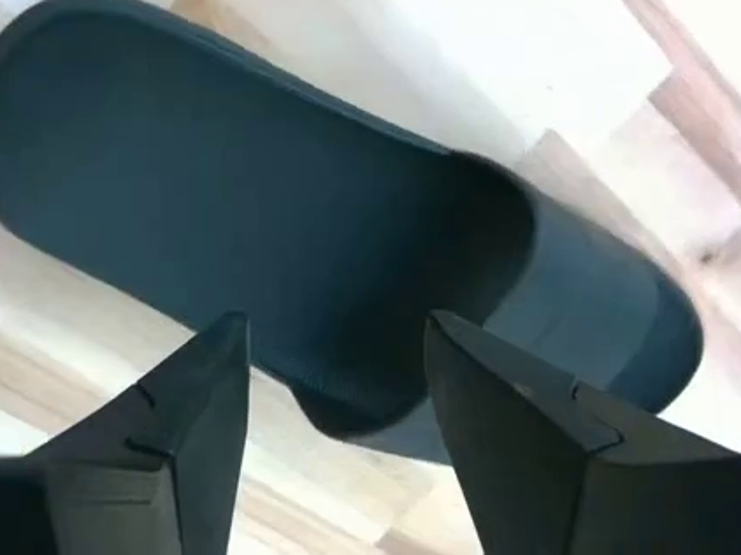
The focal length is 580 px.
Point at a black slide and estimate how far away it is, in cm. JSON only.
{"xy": [192, 176], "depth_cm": 17.7}
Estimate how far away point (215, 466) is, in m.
0.073
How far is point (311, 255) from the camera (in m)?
0.191
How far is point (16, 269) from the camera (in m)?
0.193
